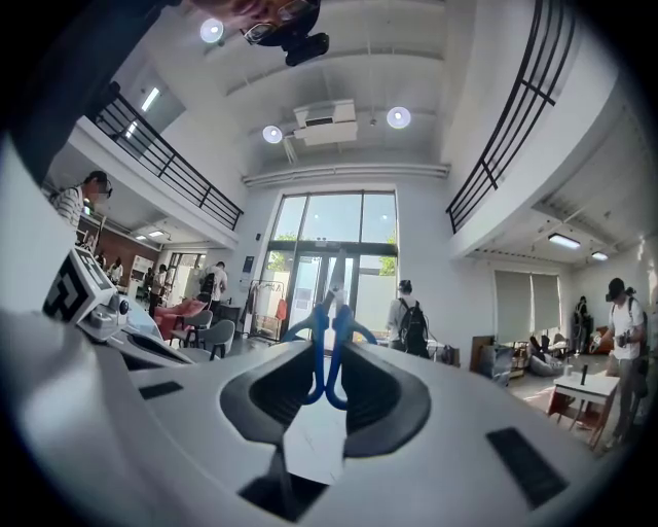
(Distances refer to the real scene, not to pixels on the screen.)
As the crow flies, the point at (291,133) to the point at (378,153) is 2.66 meters.
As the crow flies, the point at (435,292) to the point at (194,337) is 4.08 meters.
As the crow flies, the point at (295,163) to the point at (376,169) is 2.62 meters.
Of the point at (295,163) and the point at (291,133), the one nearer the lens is the point at (291,133).
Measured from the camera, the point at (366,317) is 3.34 meters away.
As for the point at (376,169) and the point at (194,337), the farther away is the point at (376,169).
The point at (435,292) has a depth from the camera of 2.93 meters.
